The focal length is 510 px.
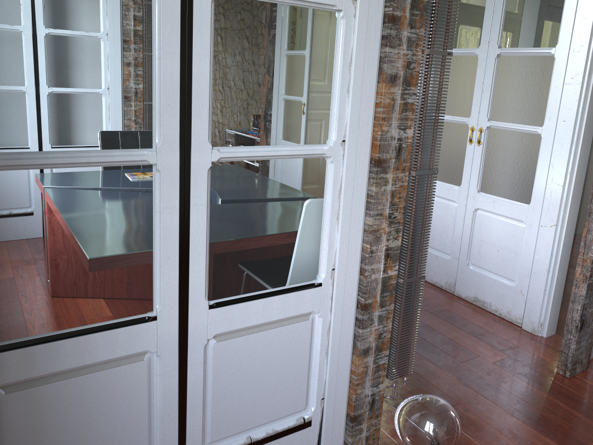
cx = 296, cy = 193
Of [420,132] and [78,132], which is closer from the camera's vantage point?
[78,132]

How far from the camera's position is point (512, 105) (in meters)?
3.03

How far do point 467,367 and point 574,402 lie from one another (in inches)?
19.0

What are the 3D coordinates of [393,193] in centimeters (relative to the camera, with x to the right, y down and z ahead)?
(33, 0, 174)

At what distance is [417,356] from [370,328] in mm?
992

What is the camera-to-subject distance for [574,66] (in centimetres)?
268

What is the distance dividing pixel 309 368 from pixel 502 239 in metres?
1.87

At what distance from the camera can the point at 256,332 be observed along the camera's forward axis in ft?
5.25

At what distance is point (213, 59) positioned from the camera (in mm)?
1333

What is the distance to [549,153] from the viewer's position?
284cm

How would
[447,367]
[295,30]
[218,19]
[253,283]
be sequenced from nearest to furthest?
[218,19] < [295,30] < [253,283] < [447,367]

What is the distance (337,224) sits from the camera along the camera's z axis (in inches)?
65.6

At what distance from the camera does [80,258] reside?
49.7 inches

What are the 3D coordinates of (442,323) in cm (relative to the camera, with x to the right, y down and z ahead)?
(87, 77, 306)

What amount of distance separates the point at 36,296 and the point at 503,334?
2.59 m

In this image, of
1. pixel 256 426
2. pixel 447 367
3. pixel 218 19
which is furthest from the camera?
pixel 447 367

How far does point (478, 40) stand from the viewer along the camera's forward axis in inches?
126

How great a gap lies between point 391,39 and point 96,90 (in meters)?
0.89

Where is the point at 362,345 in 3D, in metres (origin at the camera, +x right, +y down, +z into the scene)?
(0.23, 0.54, 1.82)

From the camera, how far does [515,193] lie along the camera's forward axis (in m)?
3.05

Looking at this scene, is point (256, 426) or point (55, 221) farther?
point (256, 426)

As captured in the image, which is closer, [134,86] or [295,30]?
[134,86]

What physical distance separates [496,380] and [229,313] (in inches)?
64.1
